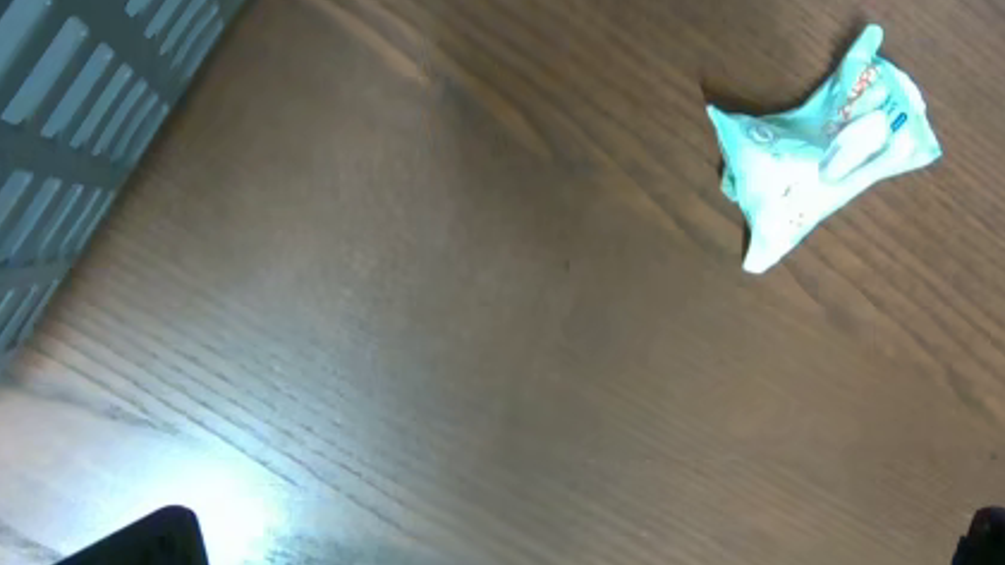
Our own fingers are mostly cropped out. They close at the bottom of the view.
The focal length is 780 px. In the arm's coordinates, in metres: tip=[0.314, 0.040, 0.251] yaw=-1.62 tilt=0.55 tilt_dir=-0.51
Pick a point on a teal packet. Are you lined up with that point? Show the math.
Teal packet: pixel (812, 154)
Spot straight below the gripper: (415, 371)
Error right in the picture ~ 0.175 m
Error up in the picture ~ 0.103 m
Picture right, in the arm's axes = (cos(yaw), sin(yaw)) = (cos(-1.62), sin(-1.62)) = (-0.049, -0.999)
Picture up, in the arm's axes = (-sin(yaw), cos(yaw)) = (0.999, -0.049)
Move = error right * picture right + error up * picture up = 0.175 * (-0.049, -0.999) + 0.103 * (0.999, -0.049) = (0.094, -0.180) m
Goal = tip + move = (0.314, 0.040) + (0.094, -0.180) = (0.408, -0.140) m
Length of the move = sqrt(0.094**2 + (-0.180)**2) = 0.203 m
Lined up (within 0.02 m)? 0.203 >= 0.02, so no
